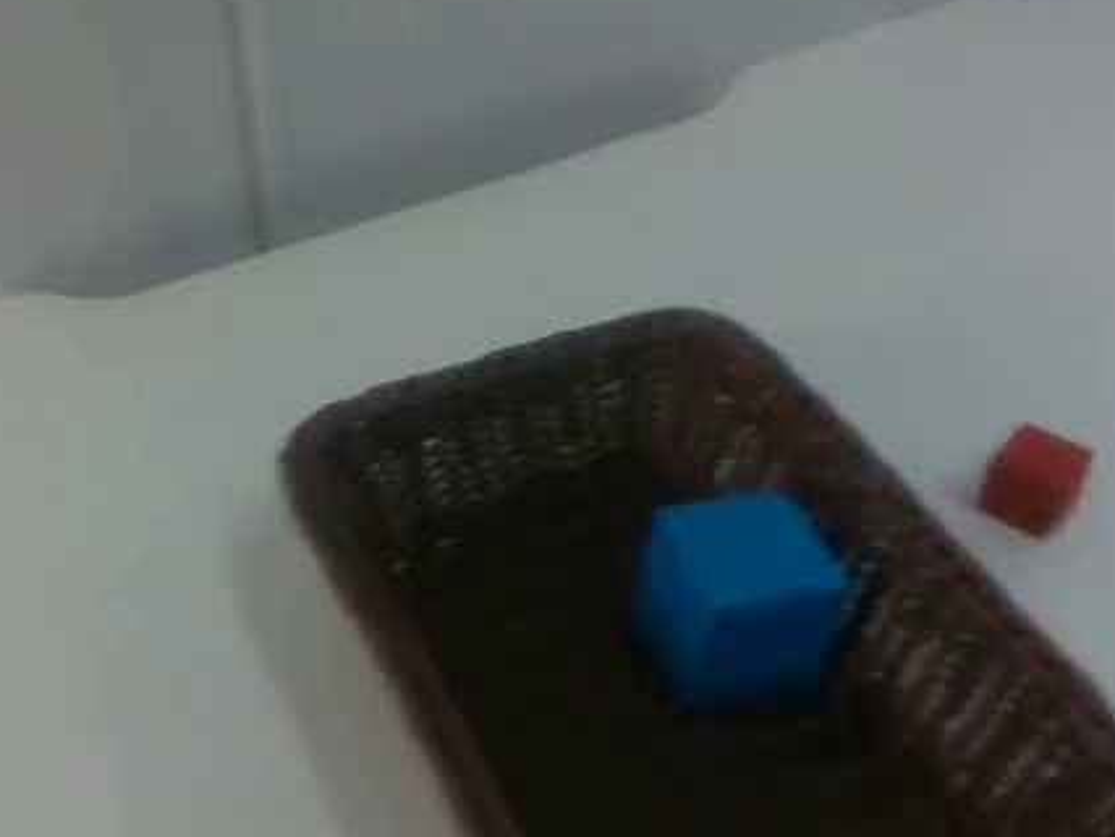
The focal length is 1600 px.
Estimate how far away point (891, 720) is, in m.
0.547
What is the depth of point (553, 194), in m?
0.814
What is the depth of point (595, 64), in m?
0.847
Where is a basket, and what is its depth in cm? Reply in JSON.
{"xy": [372, 576], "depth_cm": 53.0}
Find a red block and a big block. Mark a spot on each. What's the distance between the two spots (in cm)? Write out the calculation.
Red block: pixel (1037, 474), depth ≈ 60.9 cm
Big block: pixel (739, 595), depth ≈ 51.9 cm
Offset in the image plane ≈ 13.9 cm
Depth offset = 60.9 - 51.9 = 9.0 cm
Distance = √(offset in the image plane² + depth offset²) = √(13.9² + 9.0²) = 16.6 cm
